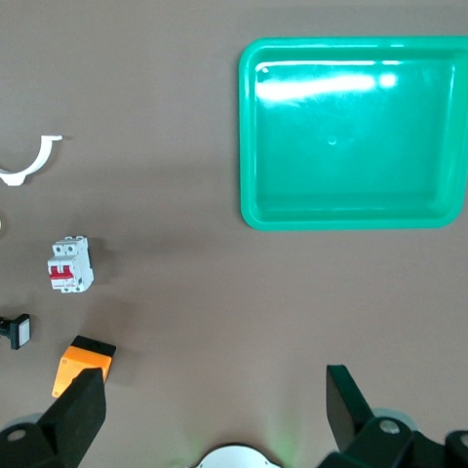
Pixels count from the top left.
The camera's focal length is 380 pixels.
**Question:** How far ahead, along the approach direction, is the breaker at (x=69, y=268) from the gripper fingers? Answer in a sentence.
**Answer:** Along the gripper's pointing direction, the breaker at (x=69, y=268) lies ahead of the fingertips by 37.7 centimetres.

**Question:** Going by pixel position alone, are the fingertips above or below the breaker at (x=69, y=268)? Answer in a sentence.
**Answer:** The fingertips appear below the breaker at (x=69, y=268) in the photo.

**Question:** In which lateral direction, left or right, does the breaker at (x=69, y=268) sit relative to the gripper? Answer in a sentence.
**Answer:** Relative to my fingers, the breaker at (x=69, y=268) is on my left.

